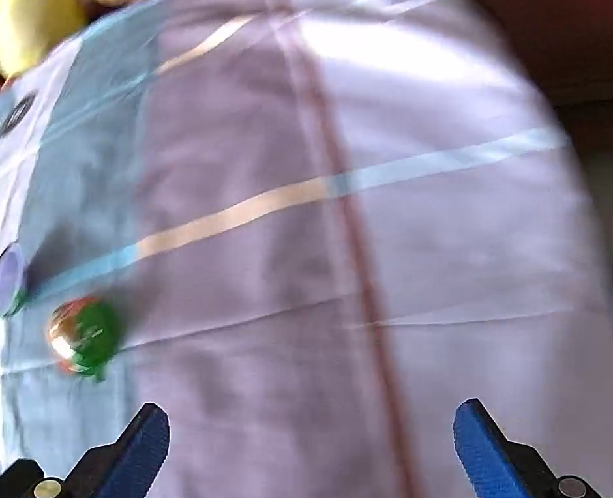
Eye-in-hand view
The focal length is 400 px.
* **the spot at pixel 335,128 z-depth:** 250 millimeters
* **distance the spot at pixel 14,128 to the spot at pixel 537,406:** 630 millimeters
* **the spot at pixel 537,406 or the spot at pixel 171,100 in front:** the spot at pixel 537,406
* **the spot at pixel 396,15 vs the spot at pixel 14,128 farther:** the spot at pixel 14,128
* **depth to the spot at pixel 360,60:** 267 millimeters
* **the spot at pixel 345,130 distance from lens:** 248 millimeters
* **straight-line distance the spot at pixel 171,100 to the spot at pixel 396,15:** 196 millimeters
